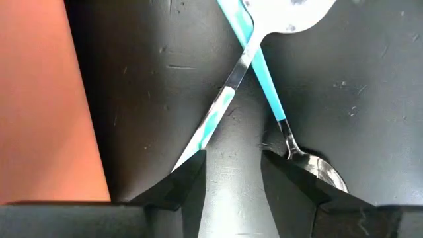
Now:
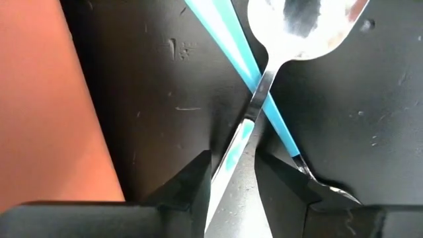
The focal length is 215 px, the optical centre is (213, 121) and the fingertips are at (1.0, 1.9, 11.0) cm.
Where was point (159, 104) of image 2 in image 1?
[148, 60]
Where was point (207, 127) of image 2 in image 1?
[195, 88]
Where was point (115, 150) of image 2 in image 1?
[97, 116]
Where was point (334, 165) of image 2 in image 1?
[315, 134]
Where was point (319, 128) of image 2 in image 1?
[305, 95]
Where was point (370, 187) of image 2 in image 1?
[346, 158]
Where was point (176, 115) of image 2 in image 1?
[165, 73]
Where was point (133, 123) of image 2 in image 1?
[119, 76]
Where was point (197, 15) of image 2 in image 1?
out of view
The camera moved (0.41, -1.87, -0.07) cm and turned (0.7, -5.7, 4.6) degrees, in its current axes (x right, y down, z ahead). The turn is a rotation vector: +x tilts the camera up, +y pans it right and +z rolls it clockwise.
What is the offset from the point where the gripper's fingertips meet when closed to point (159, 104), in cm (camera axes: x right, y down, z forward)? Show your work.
Match in image 1: (148, 60)
Lens distortion: small
Corrected for the turn = (148, 60) rotated by (-0.7, 5.7, -4.6) degrees = (166, 69)
Disparity in y = 69 − 104 = -35 px
Pixels from centre = 69 − 121 = -52 px
Depth = (focal length × move down − pixels from centre × move ahead) ÷ disparity = (215 × (-1.87) − (-52) × (-0.07)) ÷ (-35) = (-402.05 − 3.64) ÷ (-35) = -405.69 ÷ (-35) = 11.6 cm
Right of the camera = (x − centre x) × depth ÷ focal length = (159 − 213) × 11.6 ÷ 215 = -2.9 cm
Down from the camera = (y − centre y) × depth ÷ focal length = (104 − 121) × 11.6 ÷ 215 = -0.9 cm
Offset = (right, down, depth) − fingertips = (-2.9, -0.9, 11.6) − (1.0, 1.9, 11.0) = (-3.9, -2.8, 0.6) cm
Between the fingers? no
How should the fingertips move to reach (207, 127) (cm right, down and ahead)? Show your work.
Match in image 1: (195, 88)
Lens distortion: small
Corrected for the turn = (195, 88) rotated by (-0.7, 5.7, -4.6) degrees = (214, 91)
Disparity in y = 91 − 127 = -36 px
Pixels from centre = 91 − 121 = -30 px
Depth = (focal length × move down − pixels from centre × move ahead) ÷ disparity = (215 × (-1.87) − (-30) × (-0.07)) ÷ (-36) = (-402.05 − 2.1) ÷ (-36) = -404.15 ÷ (-36) = 11.2 cm
Right of the camera = (x − centre x) × depth ÷ focal length = (207 − 213) × 11.2 ÷ 215 = -0.3 cm
Down from the camera = (y − centre y) × depth ÷ focal length = (127 − 121) × 11.2 ÷ 215 = 0.3 cm
Offset = (right, down, depth) − fingertips = (-0.3, 0.3, 11.2) − (1.0, 1.9, 11.0) = (-1.3, -1.6, 0.2) cm
Between the fingers? maybe
